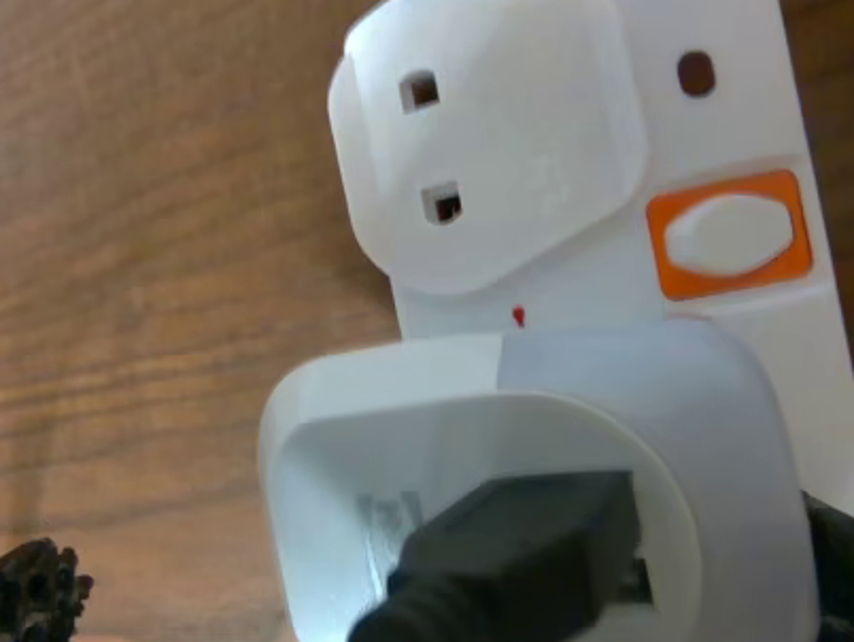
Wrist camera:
sideways + vertical offset from gripper axis to the orange switch near (731, 234)
(Unit: mm) Roughly is fine.
Answer: right 50 millimetres, up 42 millimetres
If the hand keeps moving straight where it points, how far until the fingertips are level with the orange switch near (731, 234)? (Unit: mm) Roughly is fine.
Answer: 25 millimetres
Tool frame: the white adapter near (351, 447)'s up/down offset from the tool axis? (Unit: mm) Roughly is fine.
Answer: up 21 millimetres
What left-right shift would put the TCP in line with the white adapter near (351, 447)? (Unit: mm) Roughly is fine.
Answer: left 5 millimetres
